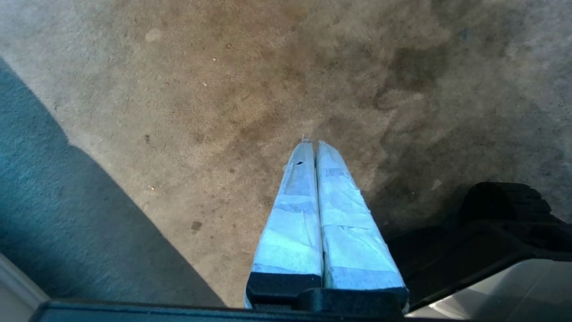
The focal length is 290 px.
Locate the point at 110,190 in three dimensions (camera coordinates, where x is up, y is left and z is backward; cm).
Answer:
(-4.4, 32.8, -54.2)

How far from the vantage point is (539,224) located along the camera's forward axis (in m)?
0.321

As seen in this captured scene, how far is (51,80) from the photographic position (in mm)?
486

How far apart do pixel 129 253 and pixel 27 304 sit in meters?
0.164

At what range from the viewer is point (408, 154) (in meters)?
0.499

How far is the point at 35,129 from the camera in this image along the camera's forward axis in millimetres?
514

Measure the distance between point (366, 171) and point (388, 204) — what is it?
0.254 ft

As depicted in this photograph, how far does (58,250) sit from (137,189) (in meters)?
0.233

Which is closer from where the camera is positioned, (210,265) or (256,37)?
(256,37)

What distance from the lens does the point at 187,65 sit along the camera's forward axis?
18.46 inches

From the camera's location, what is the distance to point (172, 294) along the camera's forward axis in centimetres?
60.8

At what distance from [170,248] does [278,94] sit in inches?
14.43

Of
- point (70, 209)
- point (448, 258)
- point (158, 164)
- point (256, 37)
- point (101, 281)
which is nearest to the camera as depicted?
point (448, 258)

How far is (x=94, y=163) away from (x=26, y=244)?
0.827 feet

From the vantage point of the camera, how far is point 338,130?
19.34 inches

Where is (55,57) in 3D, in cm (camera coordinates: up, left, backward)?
(18.0, 37.8, -47.4)

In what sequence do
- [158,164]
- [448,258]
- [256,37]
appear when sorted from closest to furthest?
[448,258] → [256,37] → [158,164]

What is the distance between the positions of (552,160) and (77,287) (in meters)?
0.945

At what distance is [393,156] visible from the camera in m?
0.501

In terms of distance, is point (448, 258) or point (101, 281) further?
point (101, 281)

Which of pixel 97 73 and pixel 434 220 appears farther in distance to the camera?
pixel 434 220

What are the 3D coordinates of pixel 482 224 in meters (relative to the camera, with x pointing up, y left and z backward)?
(-0.068, -0.232, -0.339)

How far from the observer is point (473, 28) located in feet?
1.429
